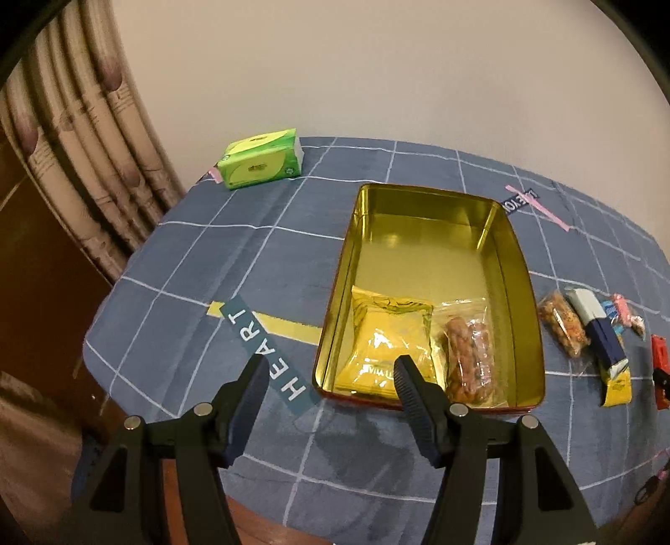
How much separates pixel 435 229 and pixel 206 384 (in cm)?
31.0

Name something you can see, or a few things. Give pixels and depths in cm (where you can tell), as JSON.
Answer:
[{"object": "curtain", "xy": [84, 147]}, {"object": "gold tin", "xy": [519, 260], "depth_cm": 20.3}, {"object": "green tissue pack", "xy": [262, 159], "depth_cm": 36.6}, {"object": "yellow packet", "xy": [390, 336], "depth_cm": 17.5}]

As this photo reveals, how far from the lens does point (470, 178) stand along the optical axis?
0.36 metres

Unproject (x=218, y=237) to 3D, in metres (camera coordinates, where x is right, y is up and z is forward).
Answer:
(-0.159, 0.073, 0.335)

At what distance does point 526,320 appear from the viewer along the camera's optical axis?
0.18 m

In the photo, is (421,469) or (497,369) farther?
(497,369)

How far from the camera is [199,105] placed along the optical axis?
0.49 metres

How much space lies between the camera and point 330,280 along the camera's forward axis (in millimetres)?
270

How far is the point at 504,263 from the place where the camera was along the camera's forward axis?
243 millimetres

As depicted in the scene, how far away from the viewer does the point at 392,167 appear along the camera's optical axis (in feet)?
1.28

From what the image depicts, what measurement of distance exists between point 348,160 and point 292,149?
0.355ft

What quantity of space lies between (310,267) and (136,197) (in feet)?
2.45

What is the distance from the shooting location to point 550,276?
0.24m

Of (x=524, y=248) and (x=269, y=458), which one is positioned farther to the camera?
(x=524, y=248)

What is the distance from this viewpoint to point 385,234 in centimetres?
29.9

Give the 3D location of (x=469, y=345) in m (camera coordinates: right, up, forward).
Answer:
(0.115, -0.047, 0.188)

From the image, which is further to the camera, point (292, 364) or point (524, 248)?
point (524, 248)

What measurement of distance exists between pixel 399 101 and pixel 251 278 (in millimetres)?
428
